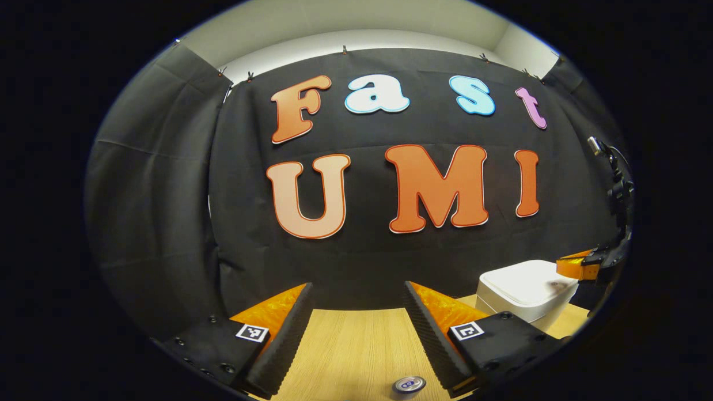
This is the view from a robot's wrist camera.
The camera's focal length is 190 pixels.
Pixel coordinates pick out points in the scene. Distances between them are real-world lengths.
Measure how far point 251,316 and point 471,161 are from each other. 28.5 inches
distance camera point 251,316 3.1 inches
Need depth of point 289,101 from the camera. 24.5 inches
From the camera, how far is point 471,161? 22.0 inches
Would point 353,193 be more than 11 inches from the camera in this shot? (Y/N) Y
So is point 236,152 further from the camera than 10 inches, would you say? (Y/N) Y
Find the real distance, not the image one, between point 289,101 and point 390,110. 16.1 inches
What depth would a depth sensor at the camera report for point 390,110? 23.1 inches
